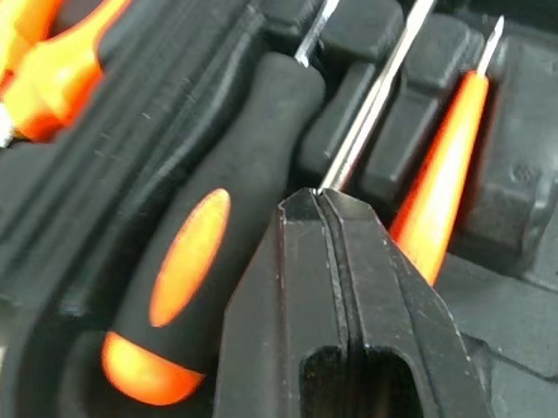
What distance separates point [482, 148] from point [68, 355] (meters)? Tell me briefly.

0.096 metres

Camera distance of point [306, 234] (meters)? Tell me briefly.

Estimated at 0.079 metres.

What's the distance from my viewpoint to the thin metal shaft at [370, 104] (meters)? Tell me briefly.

I'd say 0.115 metres.

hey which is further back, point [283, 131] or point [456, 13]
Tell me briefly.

Point [456, 13], by depth.

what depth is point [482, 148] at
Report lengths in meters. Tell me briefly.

That's 0.107 metres.

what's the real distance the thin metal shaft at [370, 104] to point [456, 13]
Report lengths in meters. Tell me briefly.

Roughly 0.044 metres.

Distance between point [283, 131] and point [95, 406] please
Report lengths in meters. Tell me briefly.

~0.069 metres

